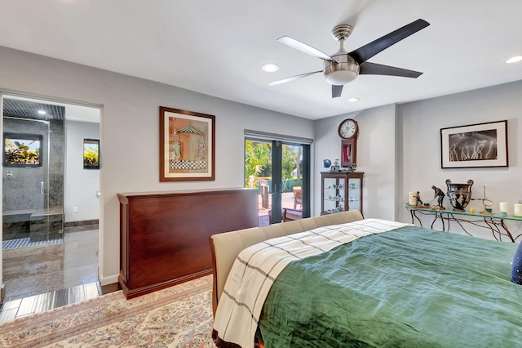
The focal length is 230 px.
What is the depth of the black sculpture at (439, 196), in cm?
335.0
